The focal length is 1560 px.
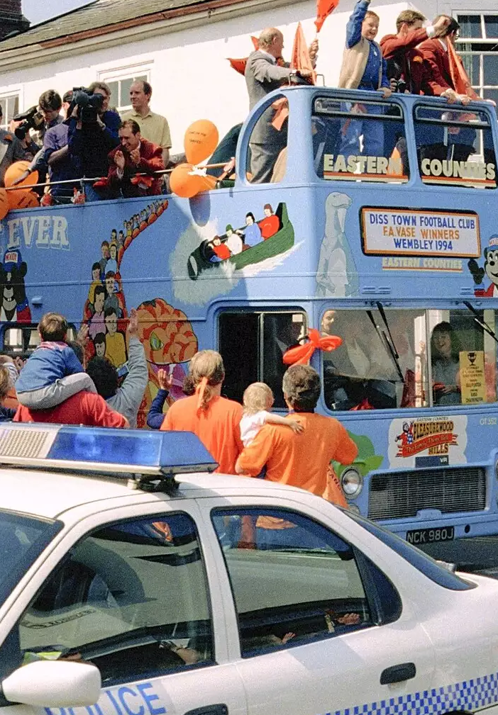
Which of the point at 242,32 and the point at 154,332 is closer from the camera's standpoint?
the point at 154,332

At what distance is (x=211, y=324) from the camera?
1274 centimetres

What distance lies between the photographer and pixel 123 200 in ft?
44.2

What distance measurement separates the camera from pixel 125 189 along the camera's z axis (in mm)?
13711

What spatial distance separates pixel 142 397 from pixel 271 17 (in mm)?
11057

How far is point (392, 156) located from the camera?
1280cm

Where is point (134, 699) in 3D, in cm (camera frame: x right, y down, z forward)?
(-33, 99, 449)

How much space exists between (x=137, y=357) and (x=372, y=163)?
8.24ft

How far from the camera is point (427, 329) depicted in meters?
12.9

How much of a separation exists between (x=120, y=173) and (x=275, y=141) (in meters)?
1.79

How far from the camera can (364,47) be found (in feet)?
42.4

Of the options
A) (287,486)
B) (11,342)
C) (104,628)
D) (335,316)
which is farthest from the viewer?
(11,342)

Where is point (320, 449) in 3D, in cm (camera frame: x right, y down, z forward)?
(44, 57, 968)

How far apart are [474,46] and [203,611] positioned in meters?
17.7

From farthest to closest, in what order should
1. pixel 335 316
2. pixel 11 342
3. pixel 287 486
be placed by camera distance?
pixel 11 342, pixel 335 316, pixel 287 486

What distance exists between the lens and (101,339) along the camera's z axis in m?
13.7

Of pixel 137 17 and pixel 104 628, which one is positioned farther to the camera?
pixel 137 17

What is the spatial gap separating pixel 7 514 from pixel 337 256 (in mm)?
7805

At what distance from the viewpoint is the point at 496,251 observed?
13380 millimetres

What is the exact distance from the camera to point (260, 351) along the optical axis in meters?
12.4

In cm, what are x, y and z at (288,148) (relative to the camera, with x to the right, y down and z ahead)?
(31, -163, 1224)

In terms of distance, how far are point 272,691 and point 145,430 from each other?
0.91 metres

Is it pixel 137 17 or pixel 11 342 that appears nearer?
pixel 11 342
